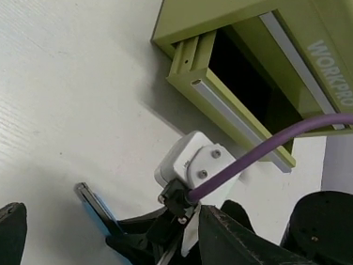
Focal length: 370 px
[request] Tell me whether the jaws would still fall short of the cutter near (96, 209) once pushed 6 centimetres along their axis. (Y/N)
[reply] Y.
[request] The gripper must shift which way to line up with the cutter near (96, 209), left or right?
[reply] Left.
